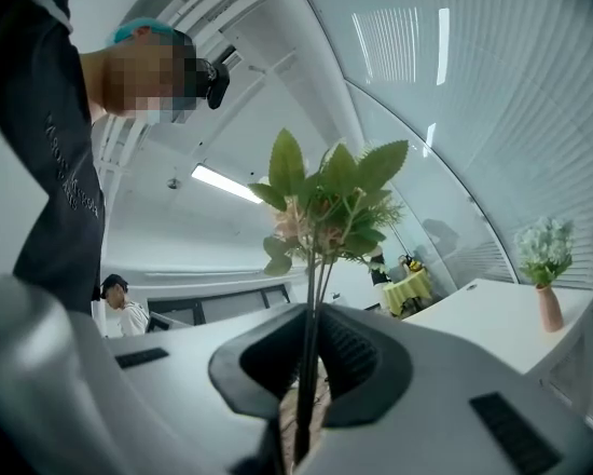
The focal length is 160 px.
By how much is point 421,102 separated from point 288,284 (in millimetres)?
4644

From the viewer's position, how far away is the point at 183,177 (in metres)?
2.127

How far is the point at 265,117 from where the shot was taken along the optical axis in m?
1.892

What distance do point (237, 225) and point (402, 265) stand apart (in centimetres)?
360.2

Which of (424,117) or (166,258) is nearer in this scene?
(424,117)

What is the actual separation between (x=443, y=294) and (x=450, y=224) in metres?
1.814

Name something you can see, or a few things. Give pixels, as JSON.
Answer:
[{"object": "leafy heads", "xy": [329, 198]}]

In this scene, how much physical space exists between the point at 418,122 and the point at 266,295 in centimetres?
417.7

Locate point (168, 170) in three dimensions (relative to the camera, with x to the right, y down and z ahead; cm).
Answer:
(-183.9, -90.7, 190.2)

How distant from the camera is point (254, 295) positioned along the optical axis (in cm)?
369.6

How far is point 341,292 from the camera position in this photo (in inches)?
181.34

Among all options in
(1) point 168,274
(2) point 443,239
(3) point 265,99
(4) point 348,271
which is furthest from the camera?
(4) point 348,271

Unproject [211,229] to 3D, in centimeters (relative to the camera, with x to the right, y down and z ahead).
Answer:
(-171.7, -14.2, 314.0)

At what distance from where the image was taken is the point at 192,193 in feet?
8.061

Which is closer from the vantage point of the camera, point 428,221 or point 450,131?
point 450,131

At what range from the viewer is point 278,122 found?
2.035 m

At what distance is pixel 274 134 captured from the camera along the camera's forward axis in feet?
7.197

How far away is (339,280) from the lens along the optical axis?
15.423 feet
